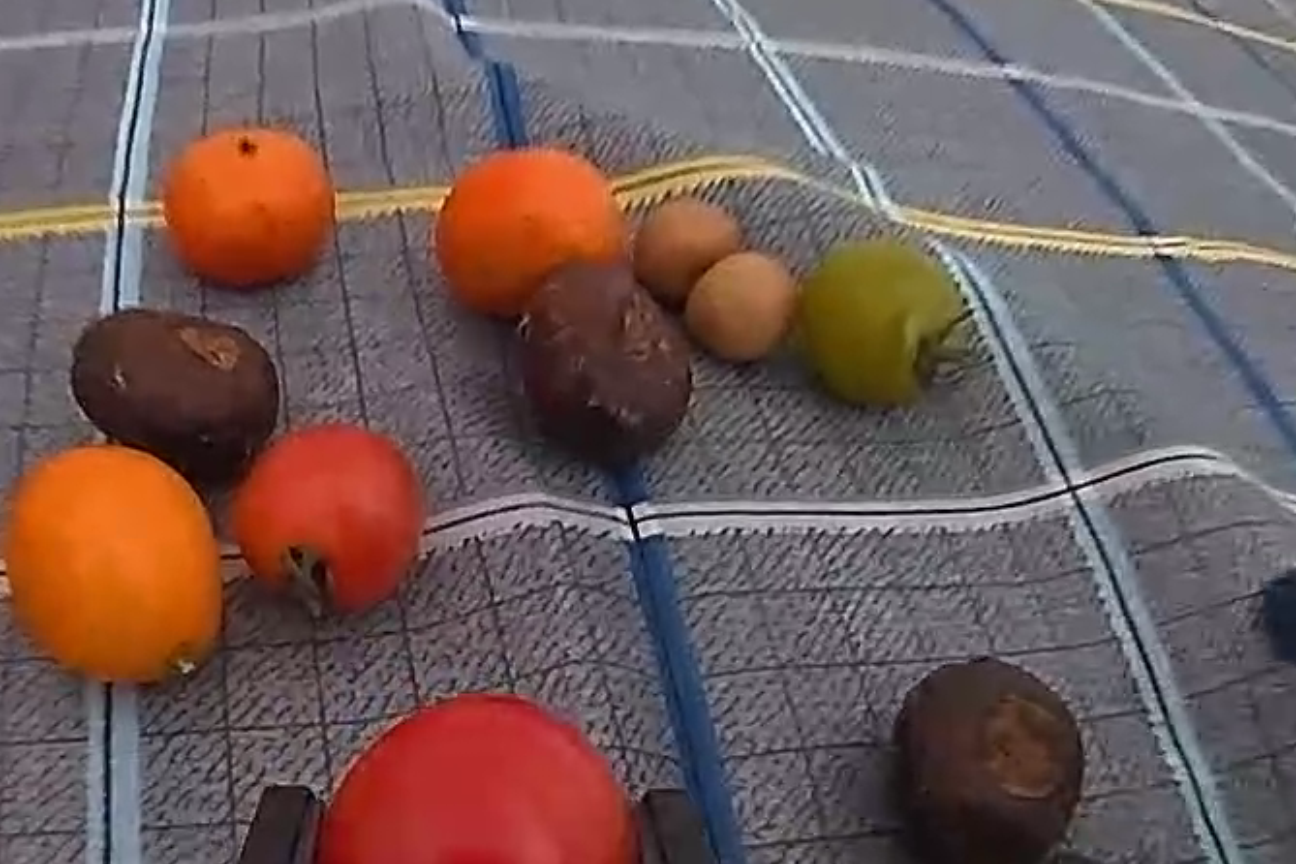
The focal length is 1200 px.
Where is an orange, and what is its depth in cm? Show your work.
Location: (105, 529)
Edge pixels: (112, 446), (112, 680)
Size in the image = 680 - 446 = 234 px
Physical size ~ 3.8 cm
Distance from the camera = focal length * physical size / size in the image = 1200 * 3.8 / 234 = 19.5 cm
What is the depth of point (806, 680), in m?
0.213
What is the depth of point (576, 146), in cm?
30.9
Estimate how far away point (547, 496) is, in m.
0.236
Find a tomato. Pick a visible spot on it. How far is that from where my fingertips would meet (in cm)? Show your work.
Where the fingertips would meet: pixel (478, 834), depth ~ 13.1 cm
Tomato: pixel (483, 835), depth ~ 10.2 cm
Forward = object depth - fingertip depth = 10.2 - 13.1 = -2.9 cm
Right of the fingertips ~ 0.0 cm
Down from the fingertips ~ -0.7 cm
Total distance = sqrt(forward**2 + right**2 + down**2) = sqrt((-2.9)**2 + 0.0**2 + (-0.7)**2) = 3.0 cm
